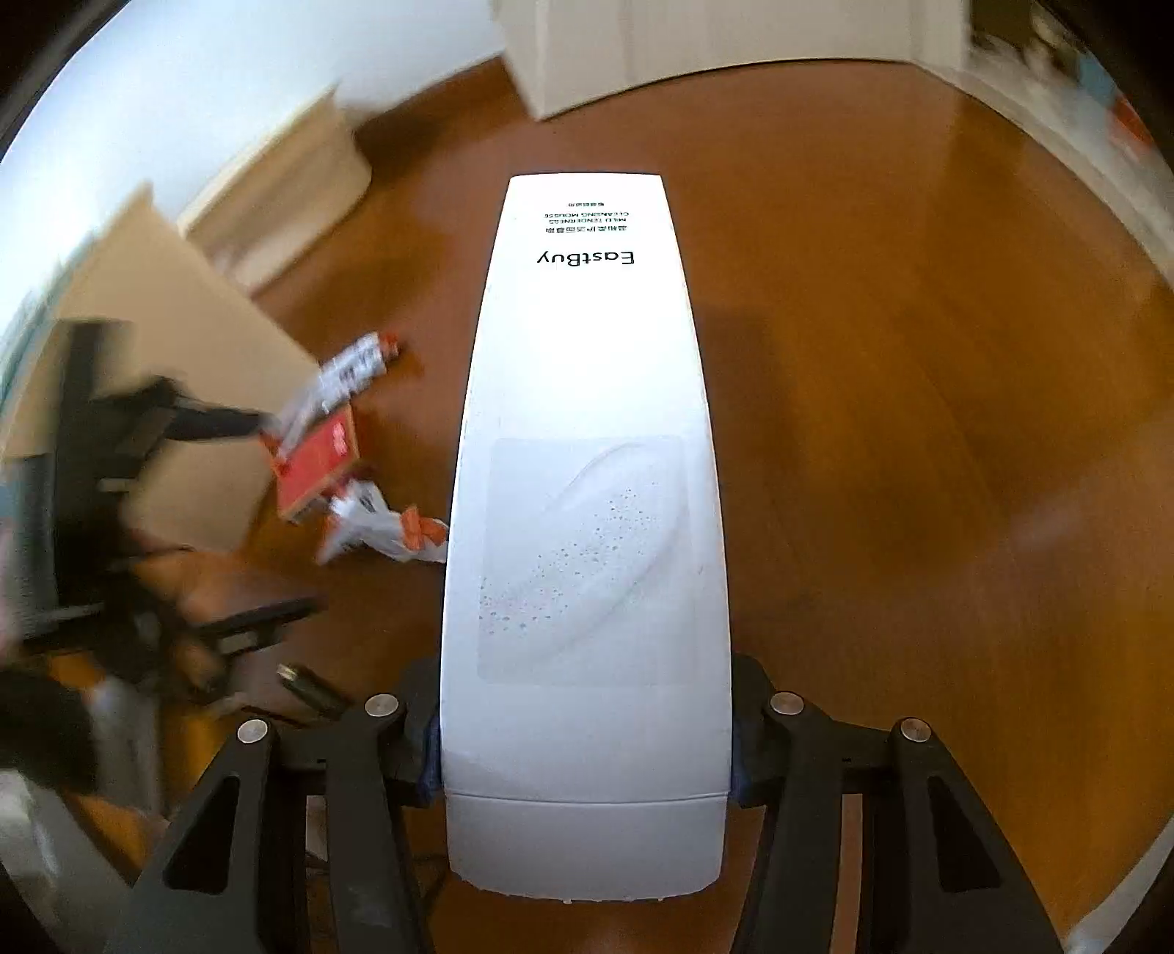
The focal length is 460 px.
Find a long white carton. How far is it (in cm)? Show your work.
Pixel: (587, 529)
Edges: (449, 537), (723, 537)
Size in pixels = 723 - 449 = 274 px
True size ≈ 5.1 cm
Depth = focal length * true size / size in pixels = 460 * 5.1 / 274 = 8.6 cm
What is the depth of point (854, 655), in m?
0.157
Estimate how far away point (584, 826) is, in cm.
6.7
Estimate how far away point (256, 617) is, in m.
0.138
